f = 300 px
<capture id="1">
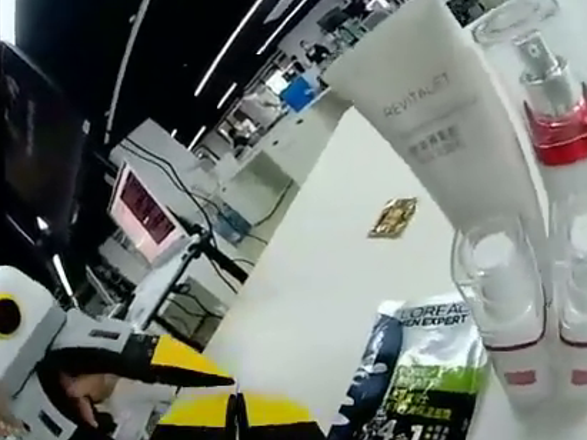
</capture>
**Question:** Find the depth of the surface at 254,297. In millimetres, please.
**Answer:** 524 millimeters

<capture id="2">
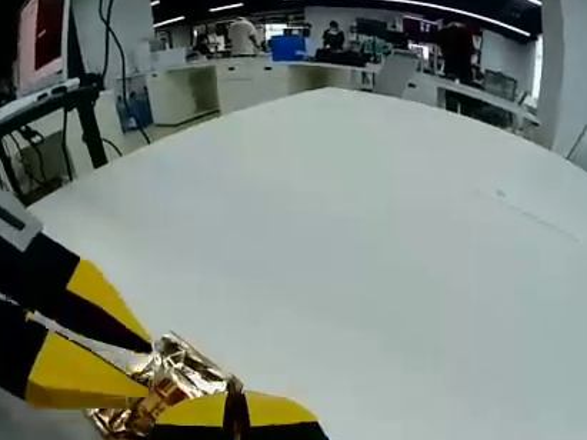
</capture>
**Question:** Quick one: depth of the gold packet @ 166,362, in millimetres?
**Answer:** 128 millimeters

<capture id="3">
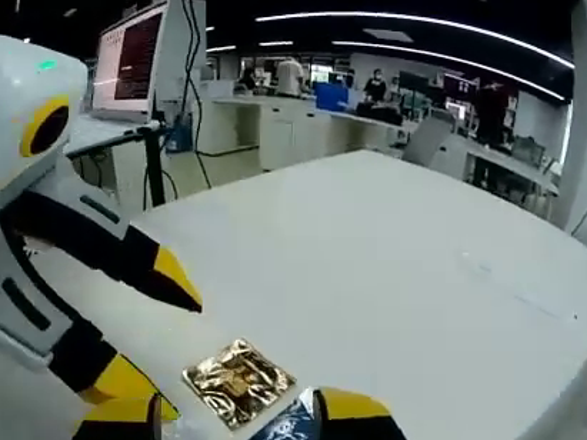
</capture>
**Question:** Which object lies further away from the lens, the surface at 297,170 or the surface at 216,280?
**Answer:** the surface at 297,170

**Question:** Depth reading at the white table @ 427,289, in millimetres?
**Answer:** 340 millimeters

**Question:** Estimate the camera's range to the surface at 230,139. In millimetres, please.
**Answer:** 3634 millimeters

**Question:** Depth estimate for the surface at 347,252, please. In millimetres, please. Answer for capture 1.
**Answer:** 405 millimeters

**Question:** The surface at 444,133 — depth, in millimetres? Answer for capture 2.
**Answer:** 536 millimeters

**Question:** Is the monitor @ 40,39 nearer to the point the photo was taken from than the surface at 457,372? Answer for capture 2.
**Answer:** no

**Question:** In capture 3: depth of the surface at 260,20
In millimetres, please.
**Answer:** 4540 millimeters

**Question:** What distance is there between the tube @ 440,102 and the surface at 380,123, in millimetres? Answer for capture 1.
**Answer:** 28 millimeters

